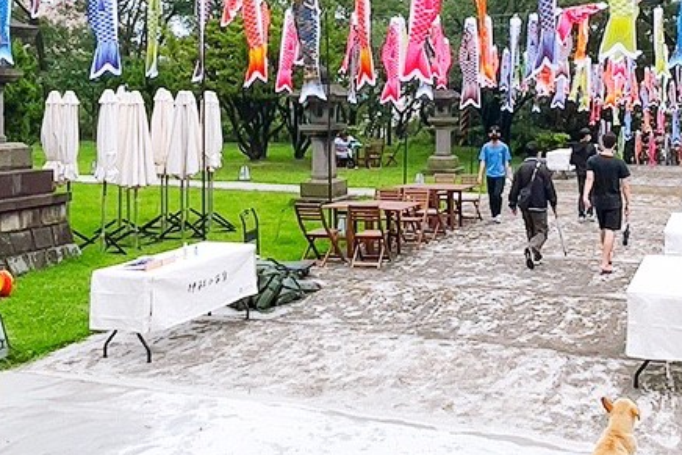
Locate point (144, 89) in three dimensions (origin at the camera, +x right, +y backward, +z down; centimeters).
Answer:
(-744, -2892, -522)

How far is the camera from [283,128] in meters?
38.3

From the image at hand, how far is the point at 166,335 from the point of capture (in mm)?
7697

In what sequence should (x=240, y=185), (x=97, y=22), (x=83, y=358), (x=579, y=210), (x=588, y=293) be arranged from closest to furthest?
(x=83, y=358) < (x=588, y=293) < (x=97, y=22) < (x=579, y=210) < (x=240, y=185)

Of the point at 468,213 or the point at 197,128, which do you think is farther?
the point at 468,213

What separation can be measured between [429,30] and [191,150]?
5.11 m

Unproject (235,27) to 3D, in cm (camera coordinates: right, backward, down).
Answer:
(-394, -2827, -747)

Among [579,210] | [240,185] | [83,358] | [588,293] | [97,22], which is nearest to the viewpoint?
[83,358]

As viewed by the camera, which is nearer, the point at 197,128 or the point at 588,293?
the point at 588,293

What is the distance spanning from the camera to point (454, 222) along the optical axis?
567 inches

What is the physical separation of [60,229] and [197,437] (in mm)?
7264

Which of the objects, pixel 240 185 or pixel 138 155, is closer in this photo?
pixel 138 155

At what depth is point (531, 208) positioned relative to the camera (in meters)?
10.3

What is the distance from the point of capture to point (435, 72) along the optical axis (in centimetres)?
2014

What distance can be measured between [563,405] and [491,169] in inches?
363

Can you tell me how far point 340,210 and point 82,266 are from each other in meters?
3.72

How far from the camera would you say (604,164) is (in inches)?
384

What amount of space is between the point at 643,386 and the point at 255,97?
2472cm

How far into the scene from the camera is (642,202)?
1830 cm

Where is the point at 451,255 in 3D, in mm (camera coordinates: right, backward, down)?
(1636, -11705, 394)

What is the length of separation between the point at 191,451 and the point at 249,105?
26665 millimetres

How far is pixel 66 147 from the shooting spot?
12700 millimetres

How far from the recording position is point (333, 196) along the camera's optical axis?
1709 cm
